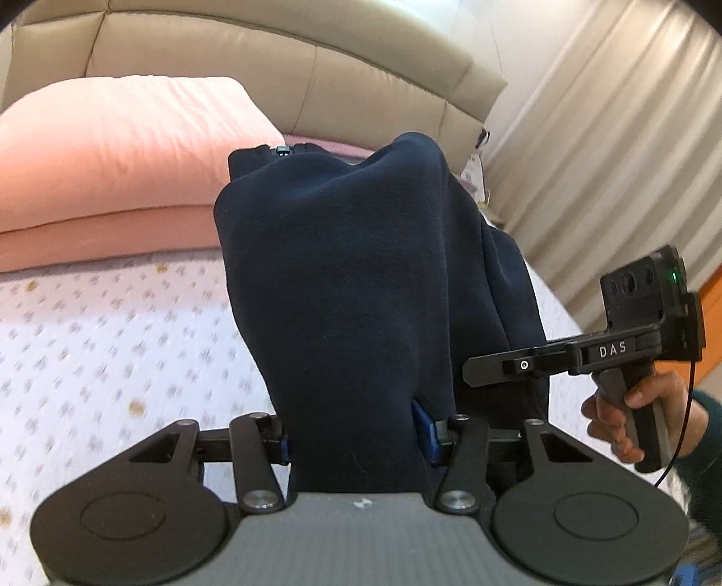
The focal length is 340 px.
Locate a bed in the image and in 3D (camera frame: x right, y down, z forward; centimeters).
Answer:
(113, 325), at (-31.7, 1.4, 35.0)

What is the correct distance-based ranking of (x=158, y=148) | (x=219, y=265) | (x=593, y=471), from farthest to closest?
(x=219, y=265) > (x=158, y=148) > (x=593, y=471)

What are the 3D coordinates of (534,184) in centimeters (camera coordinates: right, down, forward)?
(97.1, -70.1, 150.4)

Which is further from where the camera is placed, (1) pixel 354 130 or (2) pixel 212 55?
(1) pixel 354 130

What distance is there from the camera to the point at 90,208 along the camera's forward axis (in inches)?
12.96

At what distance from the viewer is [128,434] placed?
0.279m

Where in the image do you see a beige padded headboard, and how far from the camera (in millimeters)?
(270, 67), 737 millimeters

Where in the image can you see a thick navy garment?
(352, 270)

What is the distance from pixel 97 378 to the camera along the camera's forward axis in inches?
11.67

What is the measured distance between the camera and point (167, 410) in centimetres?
31.9

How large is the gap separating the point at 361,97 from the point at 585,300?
1.344m

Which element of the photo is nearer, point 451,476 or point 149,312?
point 451,476

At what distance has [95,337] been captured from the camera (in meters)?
0.327

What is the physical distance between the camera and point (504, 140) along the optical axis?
164.5 cm

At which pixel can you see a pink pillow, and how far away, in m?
[121, 149], 0.321 m

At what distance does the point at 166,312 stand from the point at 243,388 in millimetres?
158

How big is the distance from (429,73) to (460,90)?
199 mm

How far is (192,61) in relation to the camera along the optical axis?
0.610 metres

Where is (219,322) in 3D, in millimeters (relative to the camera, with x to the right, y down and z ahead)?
(-185, 11, 429)

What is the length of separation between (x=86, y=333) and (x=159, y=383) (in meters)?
0.129

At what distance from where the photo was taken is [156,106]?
39.1cm
